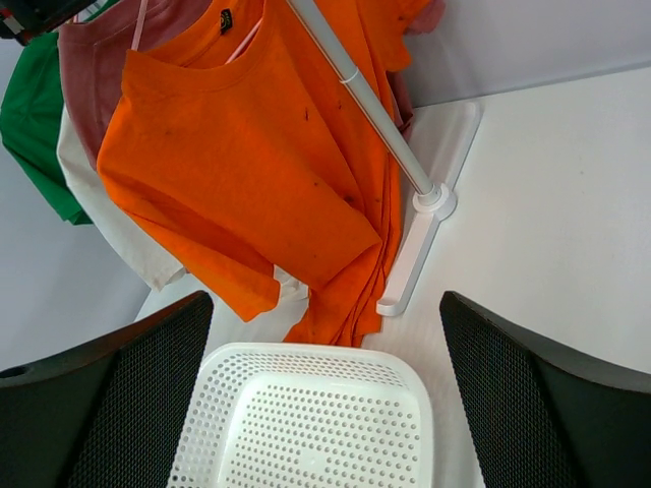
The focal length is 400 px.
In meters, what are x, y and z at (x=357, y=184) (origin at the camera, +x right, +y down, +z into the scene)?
(0.036, -0.083, 0.531)

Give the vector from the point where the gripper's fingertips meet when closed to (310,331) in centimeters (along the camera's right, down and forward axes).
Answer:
(-2.6, 10.4, 41.3)

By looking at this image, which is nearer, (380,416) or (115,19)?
(115,19)

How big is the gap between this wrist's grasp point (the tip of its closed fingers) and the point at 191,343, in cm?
5.1

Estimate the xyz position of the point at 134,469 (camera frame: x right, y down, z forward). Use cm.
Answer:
(-4.6, 5.2, 9.3)

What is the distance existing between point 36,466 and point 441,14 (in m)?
0.656

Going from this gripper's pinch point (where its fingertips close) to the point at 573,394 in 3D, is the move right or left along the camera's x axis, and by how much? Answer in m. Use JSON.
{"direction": "right", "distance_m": 0.043}

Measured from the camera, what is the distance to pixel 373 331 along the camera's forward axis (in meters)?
0.532

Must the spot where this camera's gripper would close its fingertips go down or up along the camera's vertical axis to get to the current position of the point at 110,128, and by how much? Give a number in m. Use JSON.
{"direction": "up", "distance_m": 0.113}

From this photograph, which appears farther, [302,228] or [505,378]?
[302,228]

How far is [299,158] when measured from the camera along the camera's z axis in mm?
448

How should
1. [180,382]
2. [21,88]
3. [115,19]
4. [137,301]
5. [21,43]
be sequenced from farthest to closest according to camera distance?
1. [137,301]
2. [21,88]
3. [115,19]
4. [21,43]
5. [180,382]

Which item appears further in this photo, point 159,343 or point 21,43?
point 21,43

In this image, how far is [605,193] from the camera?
46.7 centimetres

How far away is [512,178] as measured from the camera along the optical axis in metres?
0.546

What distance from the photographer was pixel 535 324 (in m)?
0.435

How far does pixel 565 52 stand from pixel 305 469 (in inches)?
26.45

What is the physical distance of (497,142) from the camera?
59.1 centimetres

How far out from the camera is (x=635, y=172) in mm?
463

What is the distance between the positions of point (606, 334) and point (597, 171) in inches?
8.29

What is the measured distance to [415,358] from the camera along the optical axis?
489 millimetres

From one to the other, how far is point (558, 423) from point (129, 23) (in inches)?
19.45

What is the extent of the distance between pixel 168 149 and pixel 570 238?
0.445 m

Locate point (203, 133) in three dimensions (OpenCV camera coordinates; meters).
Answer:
(-0.117, -0.104, 0.367)

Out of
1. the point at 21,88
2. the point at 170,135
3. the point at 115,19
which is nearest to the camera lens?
the point at 170,135

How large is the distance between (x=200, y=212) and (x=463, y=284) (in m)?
0.328

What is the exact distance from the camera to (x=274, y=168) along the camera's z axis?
422 mm
